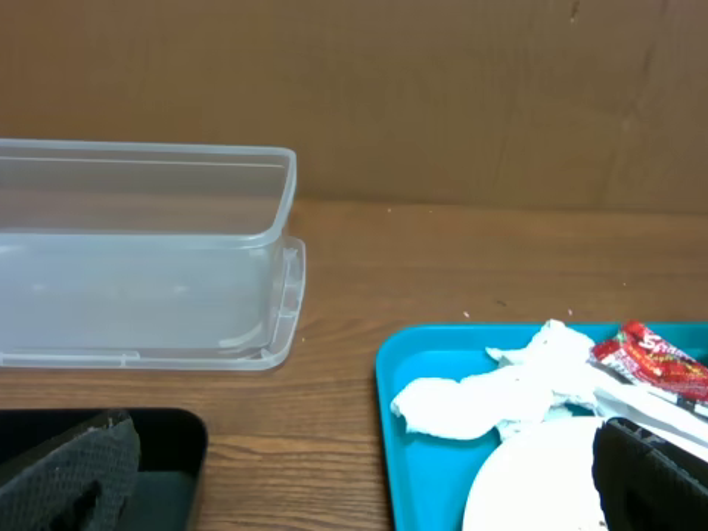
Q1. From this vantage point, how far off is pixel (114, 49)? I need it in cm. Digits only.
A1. 52.3

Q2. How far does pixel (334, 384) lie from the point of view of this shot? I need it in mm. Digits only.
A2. 336

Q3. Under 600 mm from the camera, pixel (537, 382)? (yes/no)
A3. yes

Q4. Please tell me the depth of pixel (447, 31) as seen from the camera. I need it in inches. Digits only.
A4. 20.0

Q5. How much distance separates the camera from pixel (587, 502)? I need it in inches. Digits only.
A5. 9.8

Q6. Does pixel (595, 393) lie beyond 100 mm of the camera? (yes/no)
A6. yes

